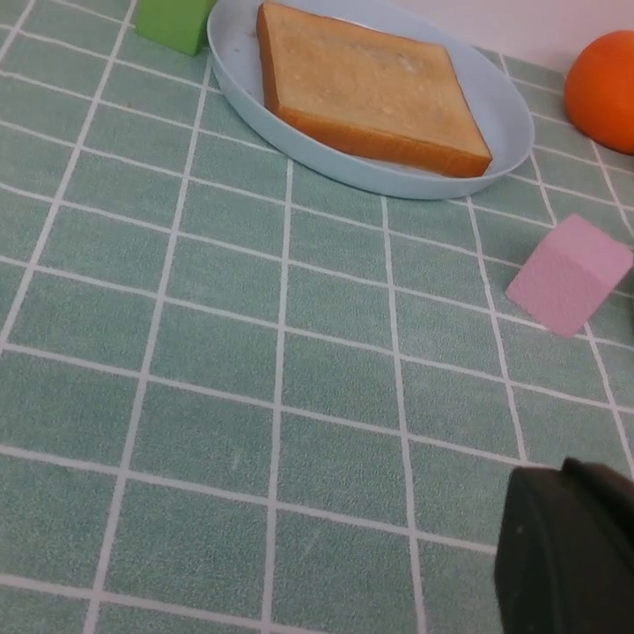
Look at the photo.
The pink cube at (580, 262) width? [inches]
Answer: 1.3 in
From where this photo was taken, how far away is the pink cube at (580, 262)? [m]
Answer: 0.324 m
